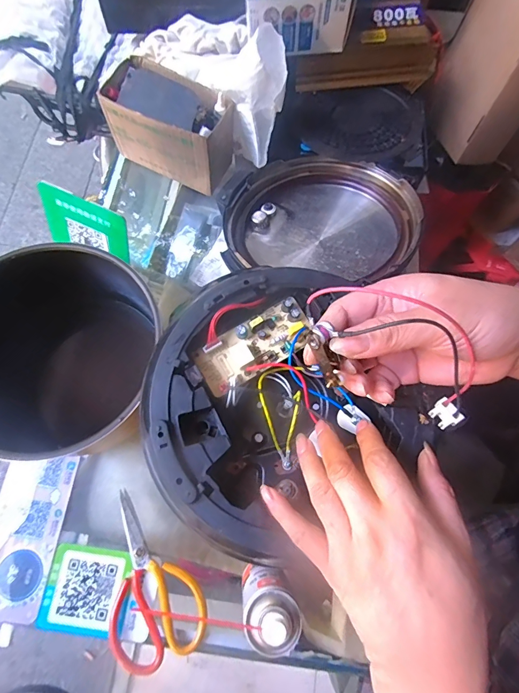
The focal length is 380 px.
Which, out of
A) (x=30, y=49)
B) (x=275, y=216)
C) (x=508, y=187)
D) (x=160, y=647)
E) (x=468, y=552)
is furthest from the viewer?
(x=30, y=49)

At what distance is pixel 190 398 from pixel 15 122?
246.2 centimetres

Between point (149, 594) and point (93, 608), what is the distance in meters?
0.065

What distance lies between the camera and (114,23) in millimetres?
650

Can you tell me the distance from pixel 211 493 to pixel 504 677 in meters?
0.256

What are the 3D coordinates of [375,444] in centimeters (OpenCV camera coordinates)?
(8.3, 7.0, 27.1)

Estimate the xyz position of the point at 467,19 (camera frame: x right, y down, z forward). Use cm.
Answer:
(38.1, -59.8, 69.2)

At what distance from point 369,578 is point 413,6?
78.3cm

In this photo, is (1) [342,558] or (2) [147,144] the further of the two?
(2) [147,144]

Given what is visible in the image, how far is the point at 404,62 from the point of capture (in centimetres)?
59.4

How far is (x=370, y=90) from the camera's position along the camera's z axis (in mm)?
630

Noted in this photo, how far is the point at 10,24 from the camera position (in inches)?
42.72

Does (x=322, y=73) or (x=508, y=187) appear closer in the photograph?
(x=322, y=73)

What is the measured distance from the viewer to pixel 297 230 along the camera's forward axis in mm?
575

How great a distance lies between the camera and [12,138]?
2007 millimetres

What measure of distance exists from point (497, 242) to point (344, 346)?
1.088 m

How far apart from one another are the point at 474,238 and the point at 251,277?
3.369ft

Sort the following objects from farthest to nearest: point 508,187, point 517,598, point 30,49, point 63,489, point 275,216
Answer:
point 30,49
point 508,187
point 275,216
point 63,489
point 517,598

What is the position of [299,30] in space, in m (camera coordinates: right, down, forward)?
(0.056, -0.442, 0.530)

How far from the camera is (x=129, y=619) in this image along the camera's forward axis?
0.443 m

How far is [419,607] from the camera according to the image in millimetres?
223

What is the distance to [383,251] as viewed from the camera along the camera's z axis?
52.0 cm

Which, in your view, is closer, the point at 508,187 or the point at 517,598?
the point at 517,598
